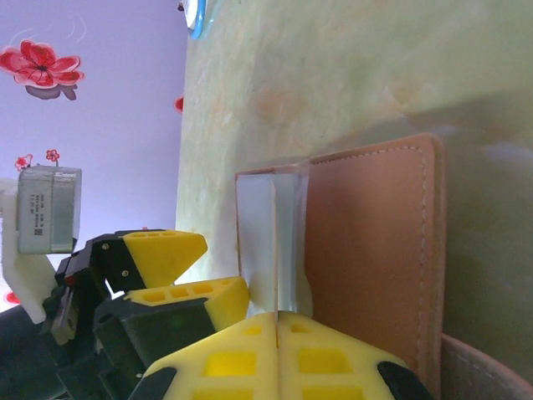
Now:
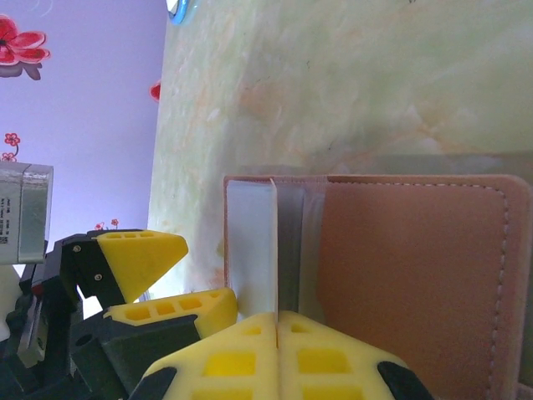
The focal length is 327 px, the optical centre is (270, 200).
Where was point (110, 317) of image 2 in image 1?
[129, 299]
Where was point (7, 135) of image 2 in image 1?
[48, 151]
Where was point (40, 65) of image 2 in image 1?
[75, 86]
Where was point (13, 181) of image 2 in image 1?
[46, 179]
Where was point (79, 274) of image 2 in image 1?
[107, 270]
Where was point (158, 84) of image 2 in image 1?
[182, 97]
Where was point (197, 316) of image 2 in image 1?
[207, 299]
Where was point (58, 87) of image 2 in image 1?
[92, 105]
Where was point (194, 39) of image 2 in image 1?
[210, 51]
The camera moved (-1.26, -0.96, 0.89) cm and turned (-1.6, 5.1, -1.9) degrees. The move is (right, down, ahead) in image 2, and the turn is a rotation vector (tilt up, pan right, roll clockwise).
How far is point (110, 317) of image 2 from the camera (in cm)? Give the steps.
Same point in image 1: (129, 299)
Lens distortion: small
Without the rotation = (129, 299) rotated by (1.6, -5.1, 1.9) degrees = (91, 288)
Shift in y = 288 - 317 = -29 px
Pixels from centre = 288 - 200 = 88 px
Depth = (focal length * move down - pixels from centre * move ahead) / shift = (327 * (-0.96) - 88 * 0.89) / (-29) = (-313.92 - 78.32) / (-29) = -392.24 / (-29) = 13.5 cm
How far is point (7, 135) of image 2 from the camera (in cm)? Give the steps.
Same point in image 1: (48, 151)
Lens distortion: small
Without the rotation = (48, 151) rotated by (1.6, -5.1, 1.9) degrees = (3, 130)
Shift in y = 130 - 135 = -5 px, too small to triangulate
Depth ≈ 50.2 cm
